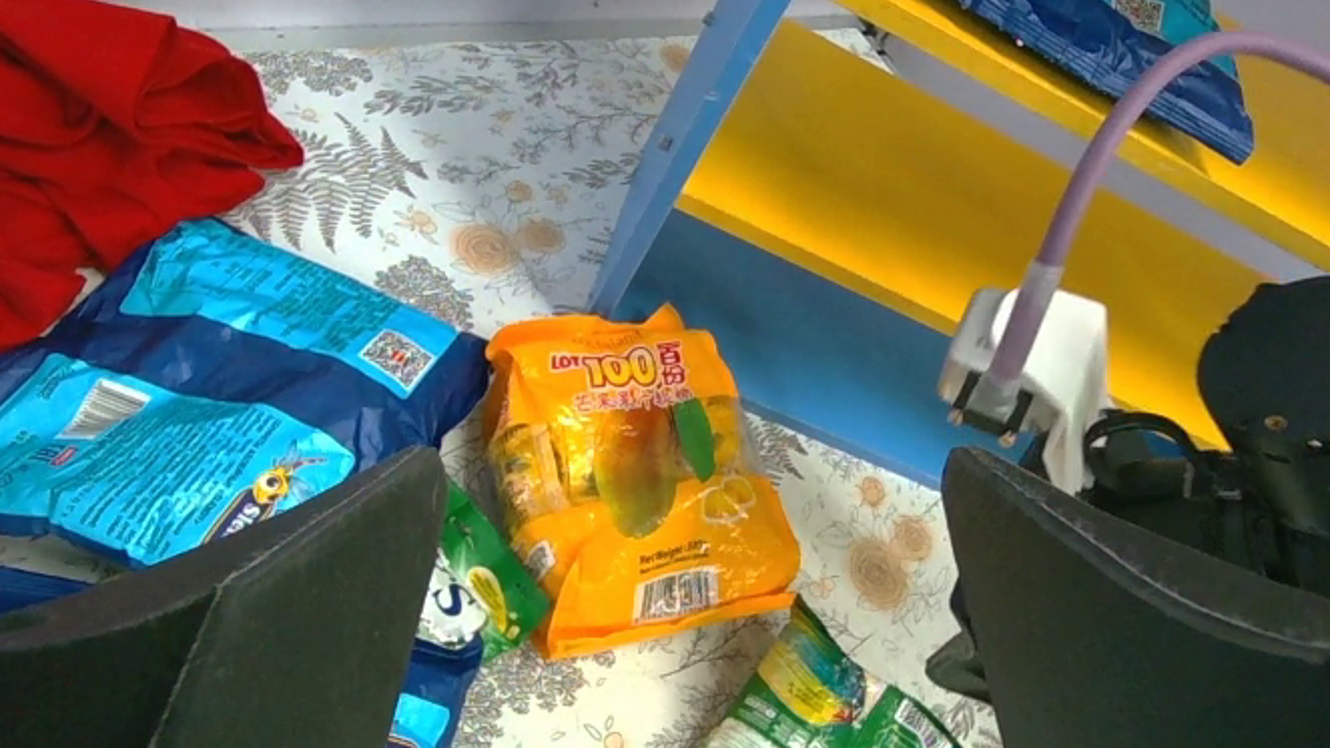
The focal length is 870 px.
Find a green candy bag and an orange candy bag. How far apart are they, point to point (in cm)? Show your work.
Green candy bag: pixel (484, 602), depth ≈ 40.4 cm
Orange candy bag: pixel (654, 546), depth ≈ 40.3 cm
Difference across the image ≈ 8.5 cm
Depth difference = 40.4 − 40.3 = 0.1 cm
Straight-line distance = √(difference across the image² + depth difference²) = √(8.5² + 0.1²) = 8.5 cm
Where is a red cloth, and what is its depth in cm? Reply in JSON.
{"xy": [65, 125], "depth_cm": 41.3}
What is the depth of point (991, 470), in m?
0.127
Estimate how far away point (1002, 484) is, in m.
0.122
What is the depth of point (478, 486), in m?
0.444
